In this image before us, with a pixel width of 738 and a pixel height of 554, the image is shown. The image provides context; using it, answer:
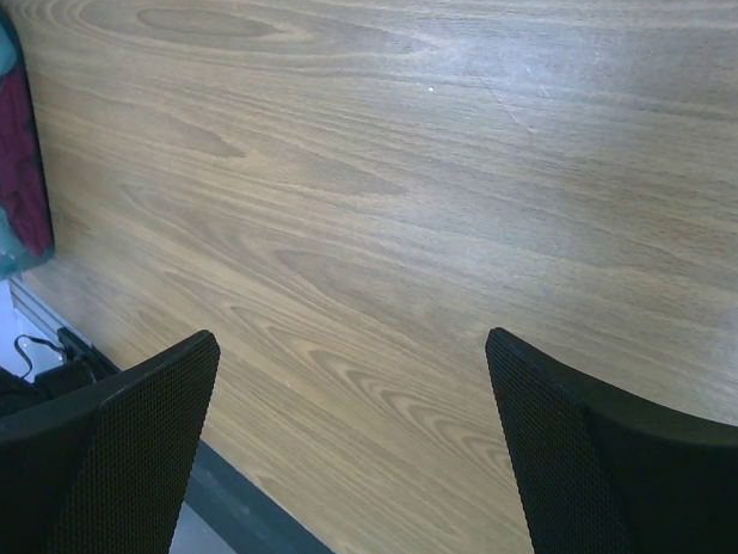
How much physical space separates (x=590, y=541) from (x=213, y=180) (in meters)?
0.334

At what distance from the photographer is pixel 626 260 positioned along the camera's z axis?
0.651 feet

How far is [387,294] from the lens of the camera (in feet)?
0.923

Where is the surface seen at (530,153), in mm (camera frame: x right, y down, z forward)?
(72, -55, 210)

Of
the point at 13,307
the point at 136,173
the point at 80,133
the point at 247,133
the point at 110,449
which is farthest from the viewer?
the point at 13,307

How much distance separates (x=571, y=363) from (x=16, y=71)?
60.0 cm

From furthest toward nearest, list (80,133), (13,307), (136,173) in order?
(13,307)
(80,133)
(136,173)

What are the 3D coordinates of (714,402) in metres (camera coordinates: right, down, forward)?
(0.143, 0.052, 0.193)

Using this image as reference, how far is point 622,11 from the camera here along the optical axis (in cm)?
17.6

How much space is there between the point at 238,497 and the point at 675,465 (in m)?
0.494

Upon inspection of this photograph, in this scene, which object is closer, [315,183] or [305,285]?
[315,183]

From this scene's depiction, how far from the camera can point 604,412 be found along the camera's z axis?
8.2 cm

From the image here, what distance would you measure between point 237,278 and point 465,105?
0.225m

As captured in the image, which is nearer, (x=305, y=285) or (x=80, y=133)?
(x=305, y=285)

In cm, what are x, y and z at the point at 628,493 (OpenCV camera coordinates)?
(3.9, 3.2, 6.9)

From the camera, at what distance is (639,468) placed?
6.7 centimetres

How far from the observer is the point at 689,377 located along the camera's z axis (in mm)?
196

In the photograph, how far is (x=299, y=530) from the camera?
419 mm

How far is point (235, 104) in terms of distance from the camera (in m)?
0.316

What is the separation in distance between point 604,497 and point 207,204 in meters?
0.347

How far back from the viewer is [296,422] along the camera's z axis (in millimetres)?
376

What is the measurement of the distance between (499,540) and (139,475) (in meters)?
0.251

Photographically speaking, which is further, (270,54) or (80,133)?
(80,133)
